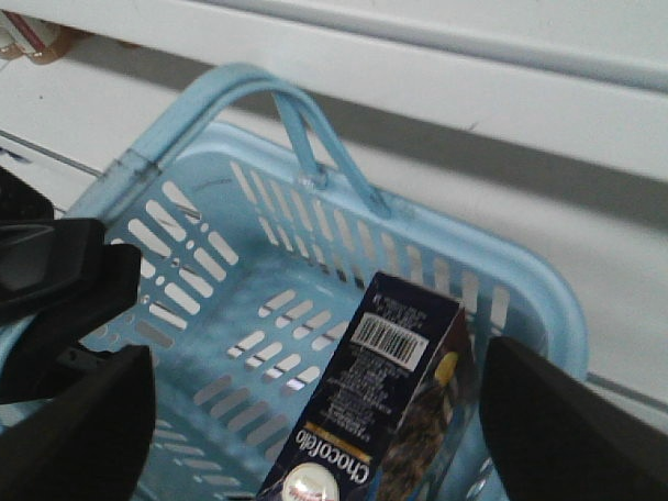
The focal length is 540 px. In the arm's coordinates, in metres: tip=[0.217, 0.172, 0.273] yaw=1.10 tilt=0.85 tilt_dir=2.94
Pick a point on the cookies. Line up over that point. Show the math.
Cookies: at (388, 386)
Spot straight below the gripper: (389, 438)
Offset right in the picture ≈ 0.001 m
Offset up in the picture ≈ 0.020 m
Picture right, in the arm's axes = (cos(yaw), sin(yaw)) = (cos(1.10), sin(1.10)) = (0.454, 0.891)
Picture up, in the arm's axes = (-sin(yaw), cos(yaw)) = (-0.891, 0.454)
Move = offset right * picture right + offset up * picture up = 0.001 * (0.454, 0.891) + 0.020 * (-0.891, 0.454) = (-0.017, 0.010) m
New position = tip + move = (0.217, 0.172) + (-0.017, 0.010) = (0.200, 0.182) m
Distance to move = sqrt((-0.017)^2 + 0.010^2) = 0.01972 m
Lined up before moving (within 0.02 m)? 0.01972 < 0.02, so yes
